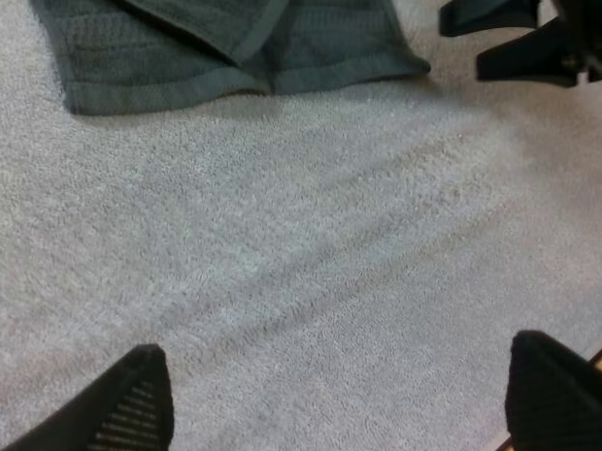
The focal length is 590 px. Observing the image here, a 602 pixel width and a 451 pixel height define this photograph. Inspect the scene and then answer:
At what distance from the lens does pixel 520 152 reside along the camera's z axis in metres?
0.494

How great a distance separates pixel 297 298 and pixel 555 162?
0.285m

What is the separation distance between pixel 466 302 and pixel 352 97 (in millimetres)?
169

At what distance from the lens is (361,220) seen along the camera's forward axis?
1.315 ft

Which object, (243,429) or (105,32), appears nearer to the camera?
(243,429)

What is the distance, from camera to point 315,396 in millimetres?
343

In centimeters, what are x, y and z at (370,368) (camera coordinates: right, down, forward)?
(4.3, 8.8, 36.4)

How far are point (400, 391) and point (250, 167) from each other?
17.0cm

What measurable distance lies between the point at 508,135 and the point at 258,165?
9.16 inches

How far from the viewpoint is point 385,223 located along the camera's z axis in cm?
40.8

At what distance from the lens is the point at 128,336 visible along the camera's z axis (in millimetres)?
313

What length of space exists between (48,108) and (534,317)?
0.354m

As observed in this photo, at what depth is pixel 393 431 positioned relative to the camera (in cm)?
35.5

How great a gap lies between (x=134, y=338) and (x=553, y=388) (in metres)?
0.263

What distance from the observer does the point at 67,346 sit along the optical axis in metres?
0.299

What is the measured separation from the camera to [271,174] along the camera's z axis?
38.5 centimetres

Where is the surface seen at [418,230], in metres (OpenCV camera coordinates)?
(0.084, 0.003, 0.418)

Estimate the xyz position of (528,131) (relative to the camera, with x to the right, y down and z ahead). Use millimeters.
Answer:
(196, -81, 508)

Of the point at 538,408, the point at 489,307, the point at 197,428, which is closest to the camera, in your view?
the point at 538,408

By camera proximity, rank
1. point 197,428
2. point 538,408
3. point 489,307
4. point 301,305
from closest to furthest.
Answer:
point 538,408 < point 197,428 < point 301,305 < point 489,307

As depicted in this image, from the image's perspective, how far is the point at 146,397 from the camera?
0.295ft

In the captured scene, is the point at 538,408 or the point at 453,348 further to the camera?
the point at 453,348

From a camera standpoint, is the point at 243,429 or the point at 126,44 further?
the point at 126,44
